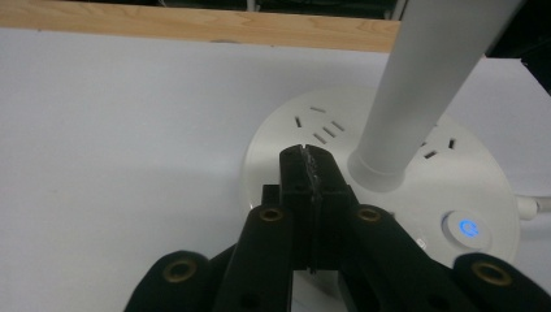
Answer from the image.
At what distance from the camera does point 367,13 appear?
~160.8 cm.
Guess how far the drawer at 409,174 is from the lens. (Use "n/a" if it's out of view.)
n/a
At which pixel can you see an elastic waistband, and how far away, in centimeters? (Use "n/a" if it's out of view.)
n/a
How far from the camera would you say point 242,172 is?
~12.8 cm.
